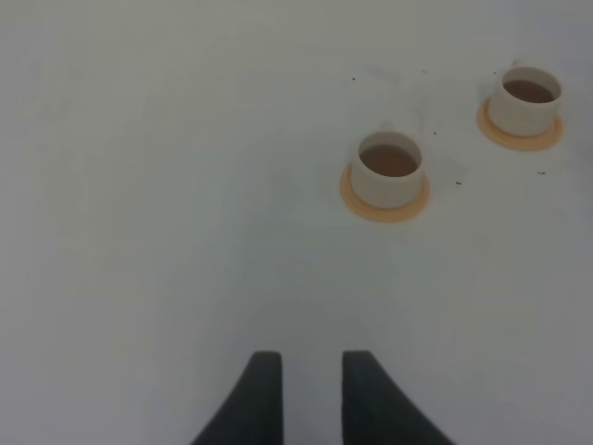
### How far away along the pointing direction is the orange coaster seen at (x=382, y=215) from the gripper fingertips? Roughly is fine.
26cm

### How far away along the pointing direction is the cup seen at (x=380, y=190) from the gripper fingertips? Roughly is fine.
25cm

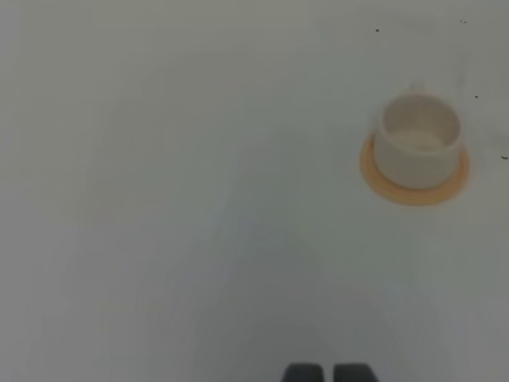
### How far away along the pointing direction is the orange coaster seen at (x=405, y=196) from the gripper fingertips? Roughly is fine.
26cm

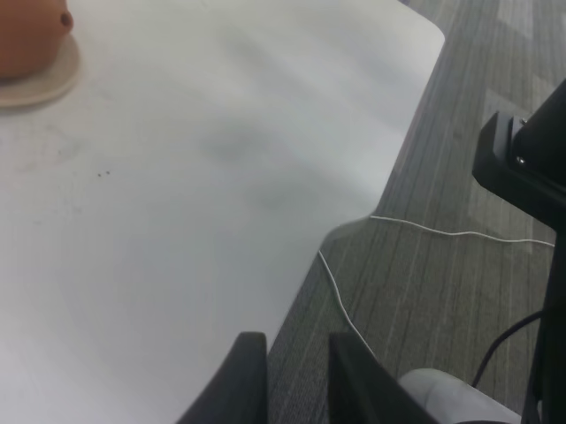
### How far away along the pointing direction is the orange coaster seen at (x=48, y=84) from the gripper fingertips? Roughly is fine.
22cm

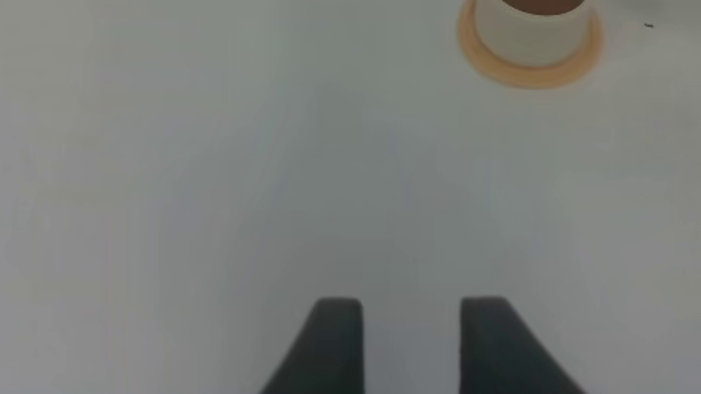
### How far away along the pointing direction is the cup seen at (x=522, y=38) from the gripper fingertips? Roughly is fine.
25cm

